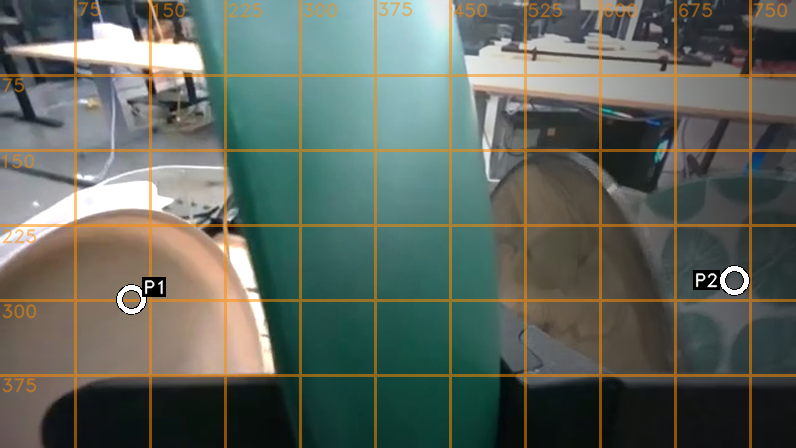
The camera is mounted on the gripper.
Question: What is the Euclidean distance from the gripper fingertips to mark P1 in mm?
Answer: 217 mm

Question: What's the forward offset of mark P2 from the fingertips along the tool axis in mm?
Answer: 43 mm

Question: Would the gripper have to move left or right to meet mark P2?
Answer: right

